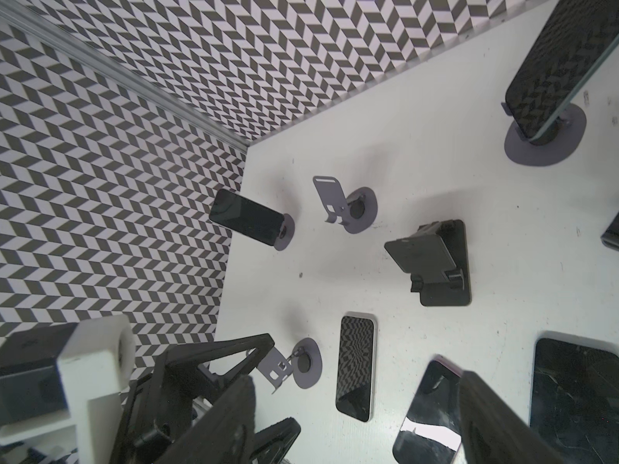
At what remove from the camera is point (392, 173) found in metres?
0.453

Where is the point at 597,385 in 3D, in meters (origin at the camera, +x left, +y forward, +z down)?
(-0.285, 0.206, 0.143)

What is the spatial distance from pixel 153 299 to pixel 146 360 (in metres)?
0.146

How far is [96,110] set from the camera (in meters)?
0.685

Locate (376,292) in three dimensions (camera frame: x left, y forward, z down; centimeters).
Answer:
(-11.6, 42.1, 9.7)

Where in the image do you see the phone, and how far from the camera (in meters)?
(566, 68), 0.204 meters

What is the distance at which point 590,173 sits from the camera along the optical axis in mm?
253

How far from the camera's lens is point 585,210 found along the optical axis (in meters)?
0.249

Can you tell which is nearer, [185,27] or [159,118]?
[185,27]

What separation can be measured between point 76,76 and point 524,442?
2.931ft

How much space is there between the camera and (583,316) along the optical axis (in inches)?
9.04

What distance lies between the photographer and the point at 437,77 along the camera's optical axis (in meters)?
0.429

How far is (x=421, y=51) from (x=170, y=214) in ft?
2.353

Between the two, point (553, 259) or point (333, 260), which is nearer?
point (553, 259)

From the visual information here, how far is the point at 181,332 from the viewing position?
77.8 cm

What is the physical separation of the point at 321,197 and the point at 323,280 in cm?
16.0

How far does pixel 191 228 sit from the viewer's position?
0.817 m

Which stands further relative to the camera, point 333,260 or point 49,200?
point 49,200
